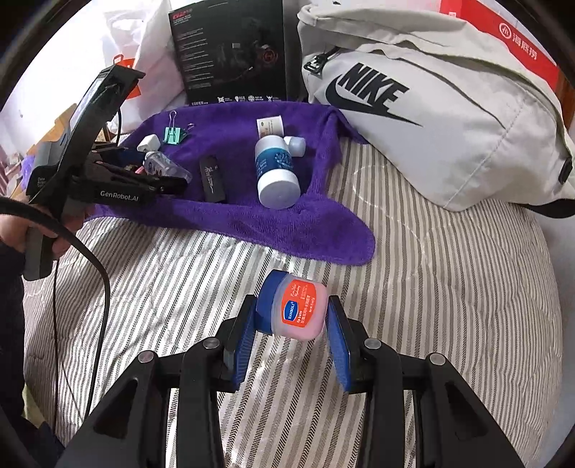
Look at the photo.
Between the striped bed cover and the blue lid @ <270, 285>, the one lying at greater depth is the striped bed cover.
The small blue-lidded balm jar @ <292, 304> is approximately 36 millimetres in width.
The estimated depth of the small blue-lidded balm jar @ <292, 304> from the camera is 108 millimetres.
